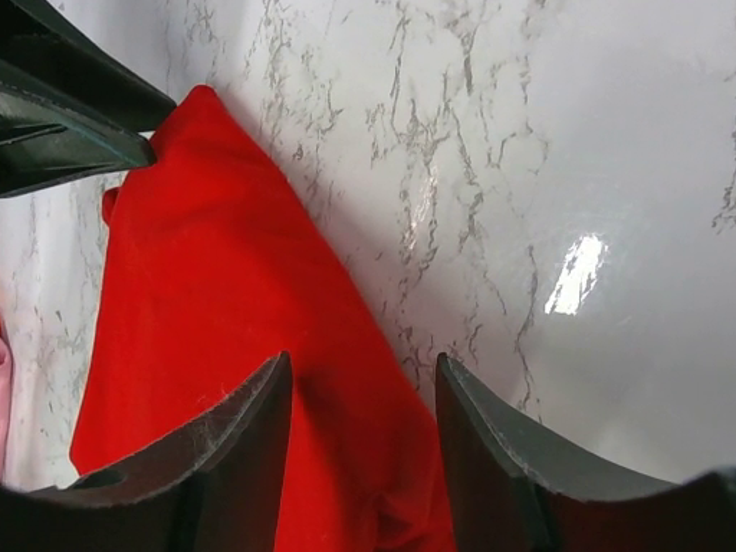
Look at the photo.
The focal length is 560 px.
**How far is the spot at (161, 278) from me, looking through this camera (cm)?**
Roughly 24.5 cm.

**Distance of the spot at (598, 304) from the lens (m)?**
Roughly 0.144 m.

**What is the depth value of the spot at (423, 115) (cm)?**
Roughly 18.0 cm.

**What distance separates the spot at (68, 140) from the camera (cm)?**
Roughly 23.9 cm.

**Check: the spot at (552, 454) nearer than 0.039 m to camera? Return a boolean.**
False

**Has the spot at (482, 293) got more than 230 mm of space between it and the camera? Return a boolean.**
False

